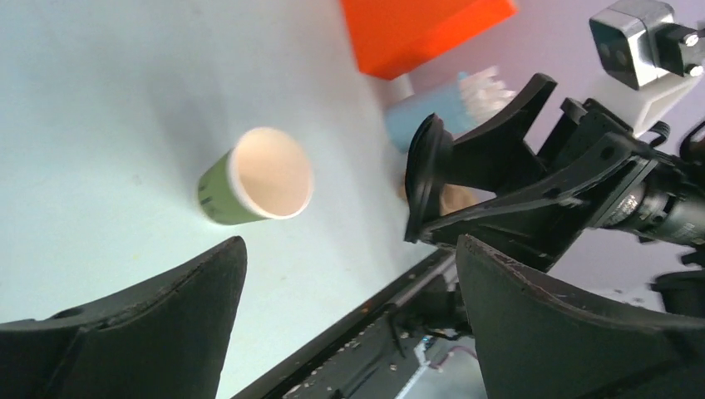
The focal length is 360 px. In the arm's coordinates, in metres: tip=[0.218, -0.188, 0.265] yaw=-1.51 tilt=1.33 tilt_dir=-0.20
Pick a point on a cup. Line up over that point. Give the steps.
Cup: at (268, 197)
Going straight down, the gripper lands at: (141, 287)
Offset right in the picture ~ 0.099 m
Offset up in the picture ~ 0.101 m
Picture right, in the arm's axes = (cos(yaw), sin(yaw)) = (cos(-1.51), sin(-1.51)) = (0.061, -0.998)
Picture up, in the arm's axes = (-sin(yaw), cos(yaw)) = (0.998, 0.061)
Move = offset right * picture right + offset up * picture up = 0.099 * (0.061, -0.998) + 0.101 * (0.998, 0.061) = (0.107, -0.093) m
New position = tip + move = (0.218, -0.188) + (0.107, -0.093) = (0.325, -0.281) m
Distance to move = sqrt(0.107**2 + (-0.093)**2) = 0.142 m
Lined up already (within 0.02 m)? 0.142 >= 0.02, so no
